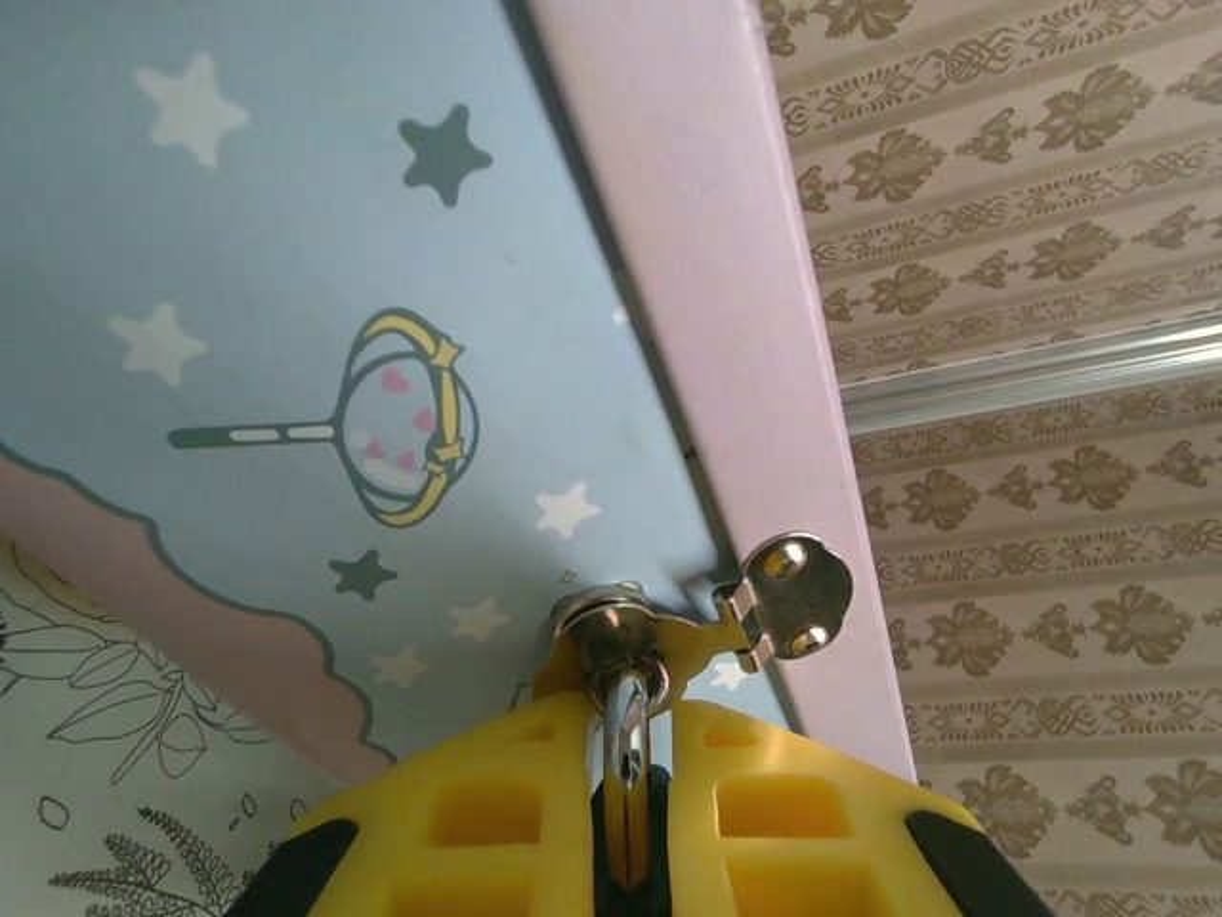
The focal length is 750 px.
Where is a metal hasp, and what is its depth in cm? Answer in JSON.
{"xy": [791, 600], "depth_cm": 8.5}
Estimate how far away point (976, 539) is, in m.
0.704
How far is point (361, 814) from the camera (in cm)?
6.5
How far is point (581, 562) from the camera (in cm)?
8.3
